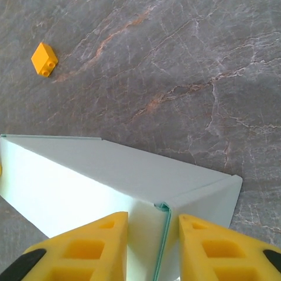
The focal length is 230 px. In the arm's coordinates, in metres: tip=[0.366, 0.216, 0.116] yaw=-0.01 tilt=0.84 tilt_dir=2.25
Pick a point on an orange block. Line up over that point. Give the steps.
Orange block: pixel (44, 59)
Where the gripper would land: (154, 224)
Error right in the image ~ -0.241 m
Error up in the image ~ 0.181 m
Image right, in the arm's axes = (cos(yaw), sin(yaw)) = (cos(-0.01), sin(-0.01)) = (1.000, -0.010)
Image up, in the arm's axes = (-sin(yaw), cos(yaw)) = (0.010, 1.000)
Move = error right * image right + error up * image up = -0.241 * (1.000, -0.010) + 0.181 * (0.010, 1.000) = (-0.239, 0.183) m
Goal = tip + move = (0.366, 0.216) + (-0.239, 0.183) = (0.127, 0.399) m
Length of the move = sqrt((-0.239)**2 + 0.183**2) = 0.301 m
Already lined up (within 0.02 m)? 0.301 >= 0.02, so no
